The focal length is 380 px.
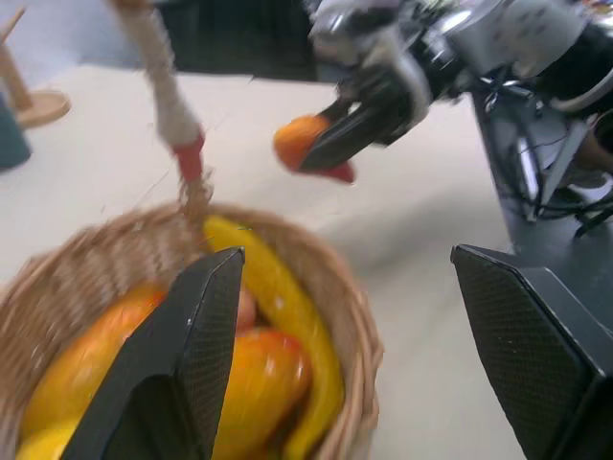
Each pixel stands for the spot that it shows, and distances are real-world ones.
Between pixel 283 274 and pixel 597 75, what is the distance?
283 millimetres

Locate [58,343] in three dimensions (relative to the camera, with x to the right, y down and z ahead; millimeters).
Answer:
(-152, 69, 230)

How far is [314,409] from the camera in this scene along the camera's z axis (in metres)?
0.20

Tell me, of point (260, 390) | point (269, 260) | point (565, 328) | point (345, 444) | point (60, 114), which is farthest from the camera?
point (60, 114)

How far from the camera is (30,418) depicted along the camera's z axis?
0.20 m

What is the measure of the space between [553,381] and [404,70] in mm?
242

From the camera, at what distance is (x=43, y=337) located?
22.3cm

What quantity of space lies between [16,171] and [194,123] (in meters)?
0.43

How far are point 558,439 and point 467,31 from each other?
28.9 centimetres

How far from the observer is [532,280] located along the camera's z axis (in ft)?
0.24

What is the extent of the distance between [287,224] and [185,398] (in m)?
0.20

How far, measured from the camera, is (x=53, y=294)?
0.22 m

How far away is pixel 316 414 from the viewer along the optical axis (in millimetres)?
200

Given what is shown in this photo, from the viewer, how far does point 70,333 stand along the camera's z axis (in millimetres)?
234

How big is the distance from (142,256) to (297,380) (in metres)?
0.14

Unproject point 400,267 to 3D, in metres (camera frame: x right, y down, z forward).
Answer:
(0.087, 0.034, 0.352)

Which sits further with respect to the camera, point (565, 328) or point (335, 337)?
point (335, 337)

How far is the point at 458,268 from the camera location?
103 millimetres

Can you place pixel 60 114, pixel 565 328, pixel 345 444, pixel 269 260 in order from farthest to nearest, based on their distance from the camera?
pixel 60 114 → pixel 269 260 → pixel 345 444 → pixel 565 328

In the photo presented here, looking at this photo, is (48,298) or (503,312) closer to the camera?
(503,312)

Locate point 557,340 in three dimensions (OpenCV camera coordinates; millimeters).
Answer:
(42, 18, 62)

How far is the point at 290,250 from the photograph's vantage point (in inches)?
10.51

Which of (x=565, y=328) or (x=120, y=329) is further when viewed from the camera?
(x=120, y=329)
